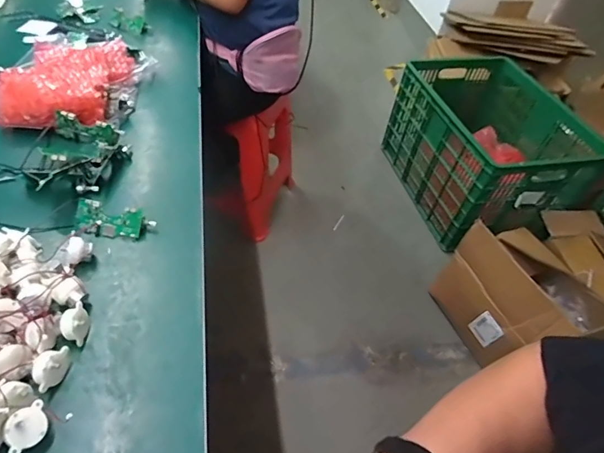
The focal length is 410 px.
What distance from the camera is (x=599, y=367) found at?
1.236 feet

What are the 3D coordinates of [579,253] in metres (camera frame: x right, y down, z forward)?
(0.888, 0.090, 1.398)

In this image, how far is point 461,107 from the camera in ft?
6.187

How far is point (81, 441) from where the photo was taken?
1.192ft

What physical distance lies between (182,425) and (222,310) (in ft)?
2.754

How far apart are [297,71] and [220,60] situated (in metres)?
0.209

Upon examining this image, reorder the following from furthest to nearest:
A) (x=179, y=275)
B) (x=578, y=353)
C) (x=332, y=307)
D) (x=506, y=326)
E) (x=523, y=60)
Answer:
(x=523, y=60) > (x=332, y=307) > (x=506, y=326) > (x=179, y=275) > (x=578, y=353)

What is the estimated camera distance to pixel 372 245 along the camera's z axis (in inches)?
55.16

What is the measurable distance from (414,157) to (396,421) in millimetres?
991

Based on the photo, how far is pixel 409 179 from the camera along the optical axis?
1.758 meters

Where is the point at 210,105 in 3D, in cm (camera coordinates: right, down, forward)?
(-25.0, -32.7, 110.2)

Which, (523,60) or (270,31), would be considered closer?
(270,31)

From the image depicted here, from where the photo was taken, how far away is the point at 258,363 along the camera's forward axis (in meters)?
1.224

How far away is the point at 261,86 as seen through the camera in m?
1.083

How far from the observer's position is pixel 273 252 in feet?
4.836

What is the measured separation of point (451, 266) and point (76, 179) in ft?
3.527

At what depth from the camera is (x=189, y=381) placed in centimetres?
41.6

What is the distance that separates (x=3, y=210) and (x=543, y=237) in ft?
5.089

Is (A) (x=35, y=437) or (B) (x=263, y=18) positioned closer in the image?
(A) (x=35, y=437)

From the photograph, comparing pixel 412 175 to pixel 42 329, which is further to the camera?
pixel 412 175

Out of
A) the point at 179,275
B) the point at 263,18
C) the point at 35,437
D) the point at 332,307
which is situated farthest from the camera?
the point at 332,307

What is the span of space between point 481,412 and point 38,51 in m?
0.833

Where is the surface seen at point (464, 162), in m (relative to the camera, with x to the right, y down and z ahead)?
(0.526, -0.206, 1.390)
